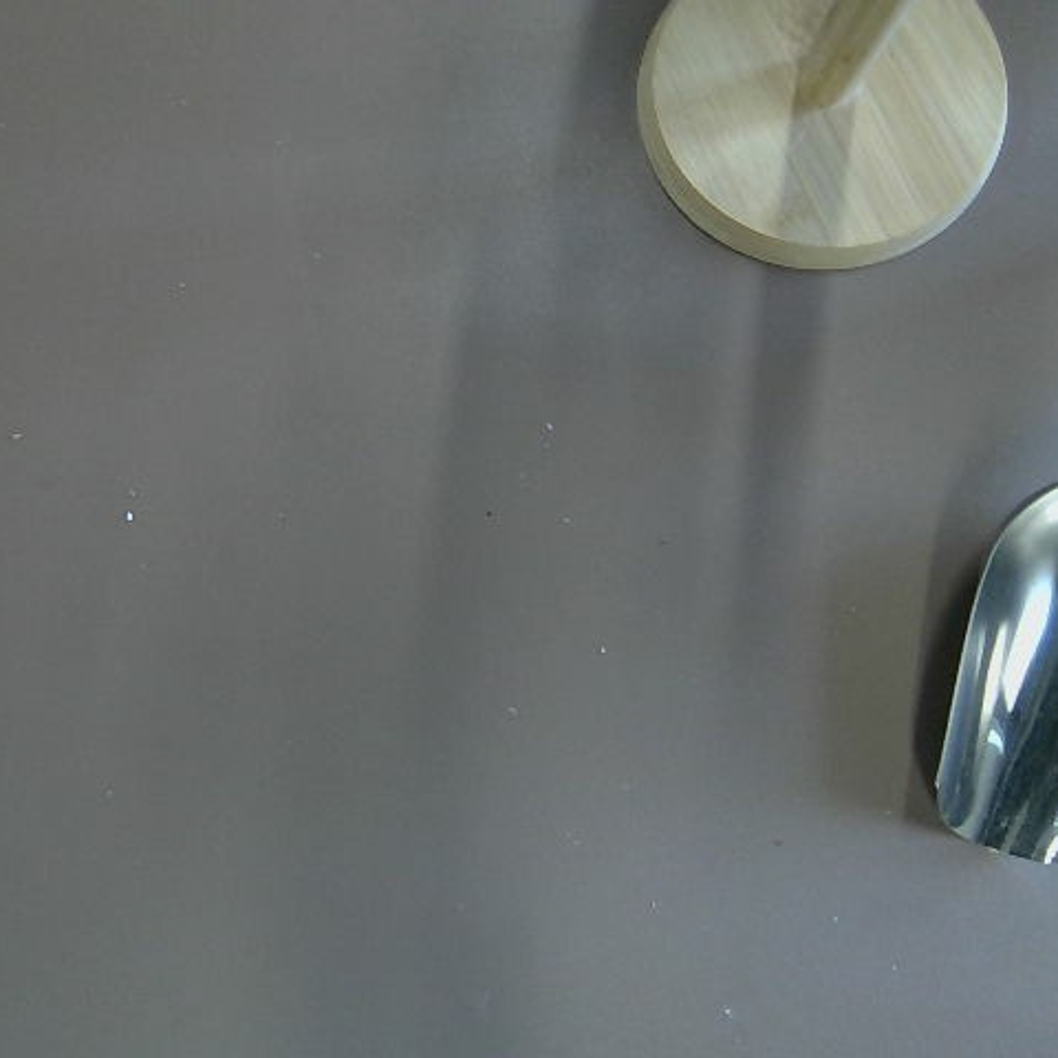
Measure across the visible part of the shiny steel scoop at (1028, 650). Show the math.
Actual size ≈ 12.7 cm
Endpoints: (1028, 505), (1028, 856)
Size in the image = 856 - 505 = 351 px
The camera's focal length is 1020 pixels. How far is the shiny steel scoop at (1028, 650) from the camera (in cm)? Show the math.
Distance = focal length × actual size / size in the image = 1020 × 12.7 / 351 = 36.9 cm
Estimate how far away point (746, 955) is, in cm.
38.1
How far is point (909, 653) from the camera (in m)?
0.393
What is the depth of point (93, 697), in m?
0.413
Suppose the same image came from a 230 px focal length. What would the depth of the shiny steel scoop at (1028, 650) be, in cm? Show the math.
Distance = focal length × actual size / size in the image = 230 × 12.7 / 351 = 8.3 cm
